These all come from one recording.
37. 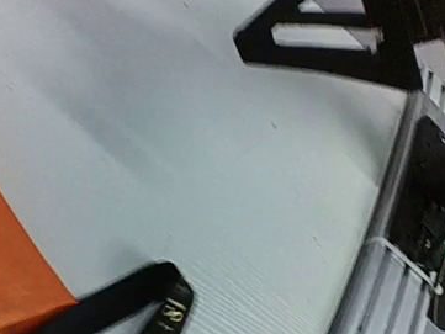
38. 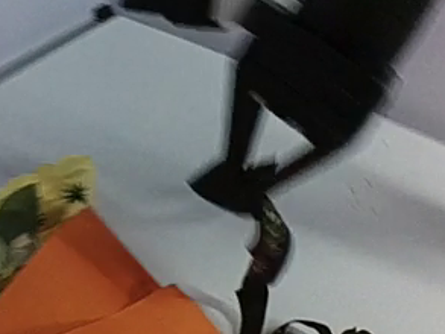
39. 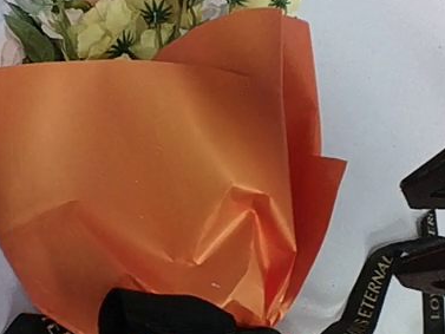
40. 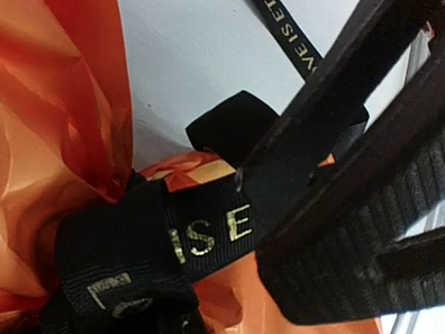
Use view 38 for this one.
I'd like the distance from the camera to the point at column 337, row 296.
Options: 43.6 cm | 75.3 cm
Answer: 43.6 cm
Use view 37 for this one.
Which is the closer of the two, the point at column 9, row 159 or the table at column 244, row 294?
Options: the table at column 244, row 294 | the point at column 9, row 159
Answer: the point at column 9, row 159
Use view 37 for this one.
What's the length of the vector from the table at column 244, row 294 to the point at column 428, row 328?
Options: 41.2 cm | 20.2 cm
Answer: 20.2 cm
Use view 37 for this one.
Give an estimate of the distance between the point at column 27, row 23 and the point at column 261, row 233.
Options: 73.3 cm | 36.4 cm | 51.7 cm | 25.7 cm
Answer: 25.7 cm
